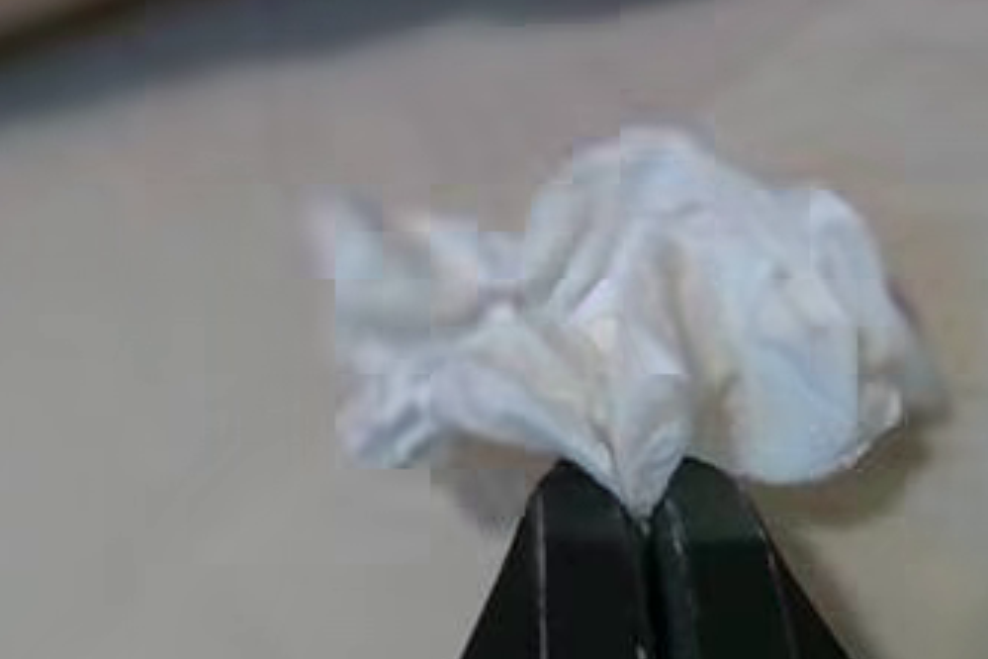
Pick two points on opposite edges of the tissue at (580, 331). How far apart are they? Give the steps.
Real size ≈ 5.6 cm
Opposite edges: (346, 377), (887, 272)
Size in pixels = √((887 - 346)² + (377 - 272)²) = 551 px
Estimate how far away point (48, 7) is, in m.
0.252
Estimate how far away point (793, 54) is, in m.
0.196
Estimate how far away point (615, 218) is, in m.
0.120
